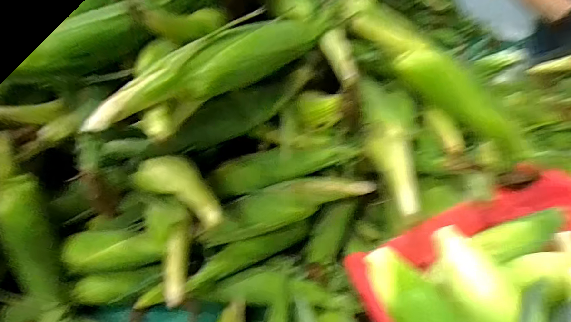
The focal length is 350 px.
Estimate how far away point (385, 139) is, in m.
0.489
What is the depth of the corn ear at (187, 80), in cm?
45.0
